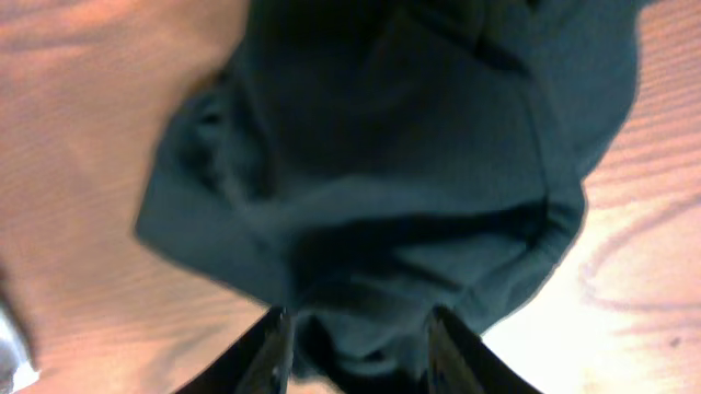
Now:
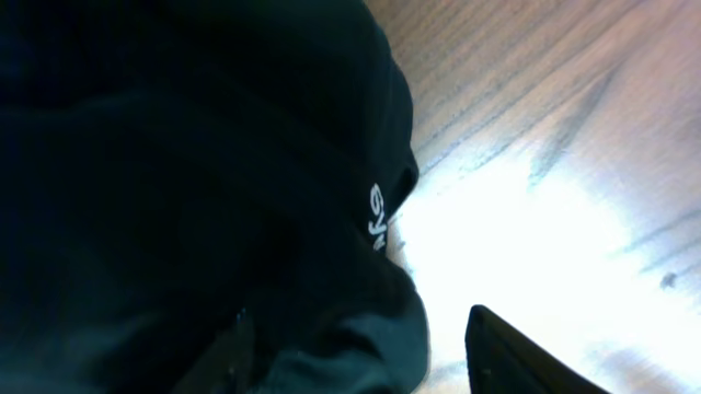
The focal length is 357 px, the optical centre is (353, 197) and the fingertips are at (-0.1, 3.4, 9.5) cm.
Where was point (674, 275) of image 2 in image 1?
[678, 340]
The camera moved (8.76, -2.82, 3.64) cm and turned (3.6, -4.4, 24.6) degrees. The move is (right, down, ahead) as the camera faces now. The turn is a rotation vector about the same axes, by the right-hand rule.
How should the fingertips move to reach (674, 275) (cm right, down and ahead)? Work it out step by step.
Same point in image 1: (678, 340)
Lens distortion: small
Corrected for the turn = (678, 340) rotated by (-3.6, 4.4, -24.6) degrees = (777, 208)
Parallax in x = 777 - 674 = 103 px
Pixels from centre = 777 - 353 = 424 px
Depth = (focal length * move right - pixels from centre * move ahead) / parallax = (357 * 8.76 - 424 * 3.64) / 103 = (3127.32 - 1543.36) / 103 = 1583.96 / 103 = 15.4 cm
Right of the camera ~ 14.0 cm
Down from the camera ~ 3.4 cm
Offset = (right, down, depth) - fingertips = (14.0, 3.4, 15.4) - (-0.1, 3.4, 9.5) = (14.1, 0.0, 5.9) cm
Would closing now pinch that exact spot? no
